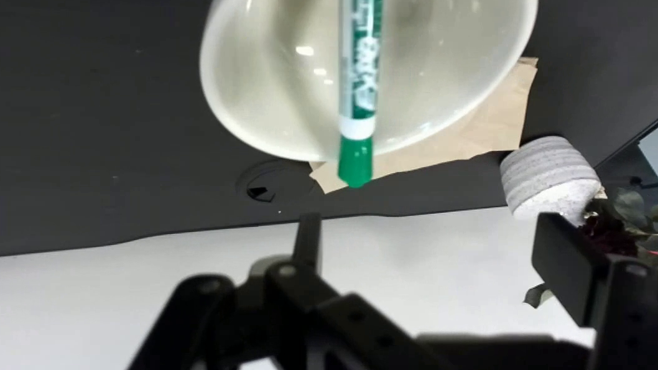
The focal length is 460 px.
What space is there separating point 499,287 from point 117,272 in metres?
0.395

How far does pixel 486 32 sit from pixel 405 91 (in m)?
0.050

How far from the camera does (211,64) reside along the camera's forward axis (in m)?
0.161

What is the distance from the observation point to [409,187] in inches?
17.50

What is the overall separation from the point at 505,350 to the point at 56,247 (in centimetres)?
40.5

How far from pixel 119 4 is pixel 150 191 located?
0.171 metres

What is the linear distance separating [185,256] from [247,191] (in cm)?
11.6

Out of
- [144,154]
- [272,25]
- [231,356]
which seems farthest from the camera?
[144,154]

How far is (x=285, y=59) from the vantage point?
223 millimetres

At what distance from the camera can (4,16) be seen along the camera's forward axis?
199mm

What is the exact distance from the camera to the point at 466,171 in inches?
17.31

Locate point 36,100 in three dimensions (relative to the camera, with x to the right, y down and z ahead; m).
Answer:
(-0.155, -0.045, 0.246)

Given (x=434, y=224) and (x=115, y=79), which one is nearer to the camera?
(x=115, y=79)

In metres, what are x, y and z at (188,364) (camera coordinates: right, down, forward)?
(-0.026, 0.034, 0.087)

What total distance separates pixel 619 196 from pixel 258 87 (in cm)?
33.5

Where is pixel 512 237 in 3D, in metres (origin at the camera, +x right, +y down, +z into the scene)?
(0.216, 0.062, 0.532)

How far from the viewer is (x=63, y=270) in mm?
425

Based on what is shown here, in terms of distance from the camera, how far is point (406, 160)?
38.3cm

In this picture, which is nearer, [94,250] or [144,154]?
[144,154]

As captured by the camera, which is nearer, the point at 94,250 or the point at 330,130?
the point at 330,130

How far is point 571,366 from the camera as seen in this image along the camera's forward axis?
3.40 inches

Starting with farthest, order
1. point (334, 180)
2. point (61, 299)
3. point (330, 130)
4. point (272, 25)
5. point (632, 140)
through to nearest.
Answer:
1. point (632, 140)
2. point (61, 299)
3. point (334, 180)
4. point (330, 130)
5. point (272, 25)

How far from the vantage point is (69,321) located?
0.420m
